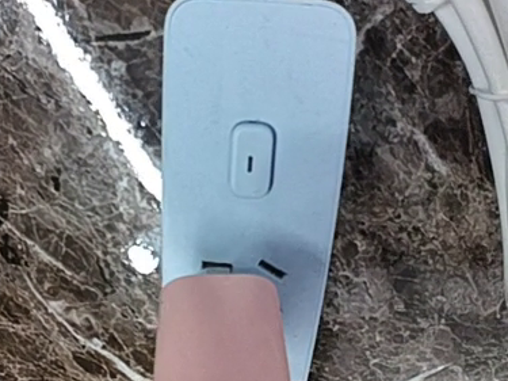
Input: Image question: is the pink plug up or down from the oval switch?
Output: down
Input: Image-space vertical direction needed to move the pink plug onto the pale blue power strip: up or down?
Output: up
